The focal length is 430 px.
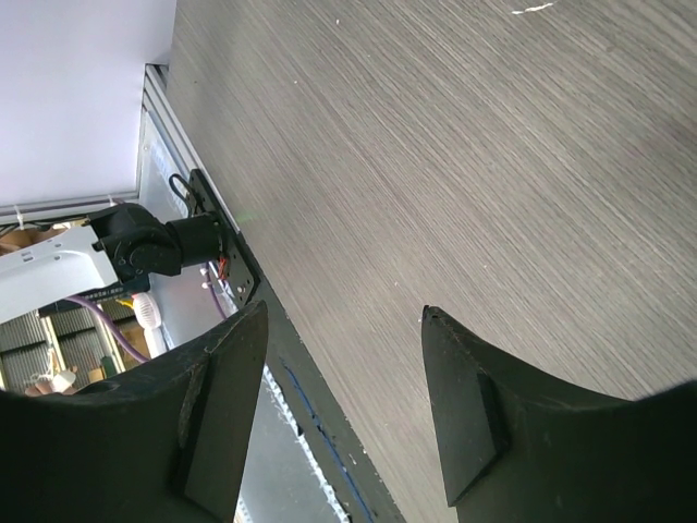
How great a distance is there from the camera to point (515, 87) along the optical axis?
0.236 metres

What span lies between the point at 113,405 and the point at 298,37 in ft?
1.242

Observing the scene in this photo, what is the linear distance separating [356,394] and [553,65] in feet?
1.072

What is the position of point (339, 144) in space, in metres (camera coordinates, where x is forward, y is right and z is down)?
(0.359, -0.009, -0.098)

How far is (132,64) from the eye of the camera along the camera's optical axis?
648 mm

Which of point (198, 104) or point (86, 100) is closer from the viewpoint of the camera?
point (198, 104)

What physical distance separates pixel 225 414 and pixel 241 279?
463mm

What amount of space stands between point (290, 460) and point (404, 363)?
310 mm

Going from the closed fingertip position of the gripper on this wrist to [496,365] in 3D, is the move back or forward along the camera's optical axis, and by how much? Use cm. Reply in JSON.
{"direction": "back", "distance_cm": 6.0}

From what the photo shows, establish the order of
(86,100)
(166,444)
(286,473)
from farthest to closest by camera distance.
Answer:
(86,100) > (286,473) > (166,444)

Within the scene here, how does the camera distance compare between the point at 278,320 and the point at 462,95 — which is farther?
the point at 278,320

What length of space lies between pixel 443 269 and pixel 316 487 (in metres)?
0.376

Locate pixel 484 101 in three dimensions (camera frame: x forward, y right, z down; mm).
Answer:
(253, 80, -95)

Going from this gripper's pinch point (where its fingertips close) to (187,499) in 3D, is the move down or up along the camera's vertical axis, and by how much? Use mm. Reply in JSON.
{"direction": "down", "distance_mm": 27}

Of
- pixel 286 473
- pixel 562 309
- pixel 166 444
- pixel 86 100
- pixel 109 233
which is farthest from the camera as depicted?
pixel 86 100

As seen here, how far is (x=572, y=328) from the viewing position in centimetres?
24.3

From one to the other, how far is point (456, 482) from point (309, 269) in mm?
348

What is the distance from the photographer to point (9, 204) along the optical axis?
2.384 ft

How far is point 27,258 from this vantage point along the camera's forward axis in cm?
43.2

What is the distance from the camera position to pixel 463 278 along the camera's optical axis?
0.962 feet

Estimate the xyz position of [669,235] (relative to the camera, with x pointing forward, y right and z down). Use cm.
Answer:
(19.8, 15.0, -1.2)

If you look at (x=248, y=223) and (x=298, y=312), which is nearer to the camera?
(x=298, y=312)

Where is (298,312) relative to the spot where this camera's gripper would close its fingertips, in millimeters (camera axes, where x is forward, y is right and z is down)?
(324, -54, 39)

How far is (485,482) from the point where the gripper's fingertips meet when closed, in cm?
8.0

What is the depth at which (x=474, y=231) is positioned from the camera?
0.278 meters

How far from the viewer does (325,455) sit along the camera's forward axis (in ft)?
1.628

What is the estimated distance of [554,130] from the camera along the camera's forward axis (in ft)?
0.741
